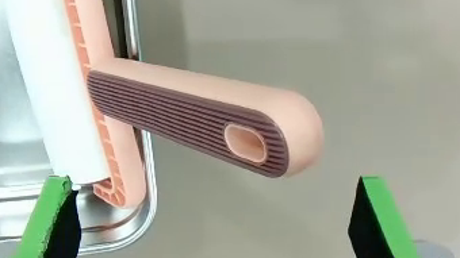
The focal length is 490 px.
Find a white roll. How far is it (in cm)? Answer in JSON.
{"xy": [39, 27], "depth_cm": 21.0}
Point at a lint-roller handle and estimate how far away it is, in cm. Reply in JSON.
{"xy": [263, 129], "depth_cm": 13.0}
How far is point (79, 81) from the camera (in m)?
0.217
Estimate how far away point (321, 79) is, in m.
0.293
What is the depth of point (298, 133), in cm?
12.8
